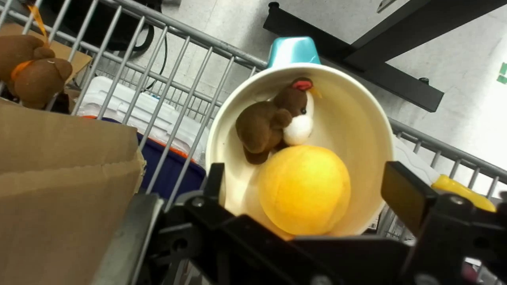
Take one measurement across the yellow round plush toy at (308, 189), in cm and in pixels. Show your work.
True span ≈ 6.3 cm
Endpoints: (258, 191), (350, 189)
Span in the image = √((350 - 258)² + (191 - 189)²) = 92 px
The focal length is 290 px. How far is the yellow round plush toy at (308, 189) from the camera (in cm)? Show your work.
Depth = focal length · true span / span in the image = 290 · 6.3 / 92 = 19.9 cm
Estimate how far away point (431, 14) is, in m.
0.525
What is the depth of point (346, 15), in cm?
97.2
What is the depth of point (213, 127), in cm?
18.3
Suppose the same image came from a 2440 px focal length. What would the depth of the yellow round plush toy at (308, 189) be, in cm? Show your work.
Depth = focal length · true span / span in the image = 2440 · 6.3 / 92 = 167.1 cm
